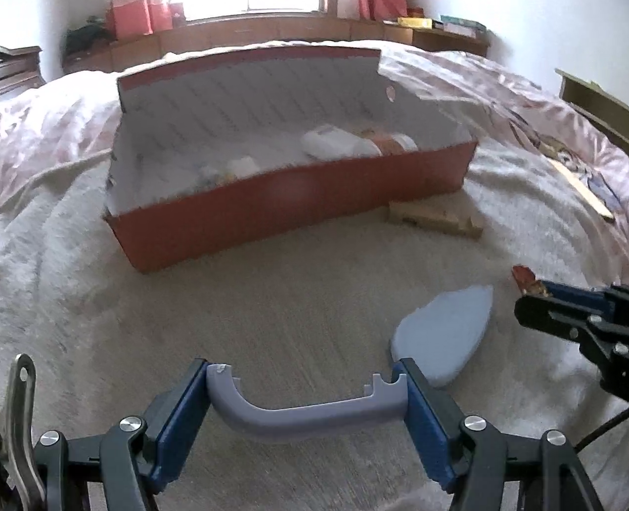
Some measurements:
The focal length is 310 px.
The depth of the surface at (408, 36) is 1907 mm.
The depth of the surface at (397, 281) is 179 mm.
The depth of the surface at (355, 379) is 137 mm.
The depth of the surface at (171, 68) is 217 mm.
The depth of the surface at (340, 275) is 179 mm.
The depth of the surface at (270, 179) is 163 mm.
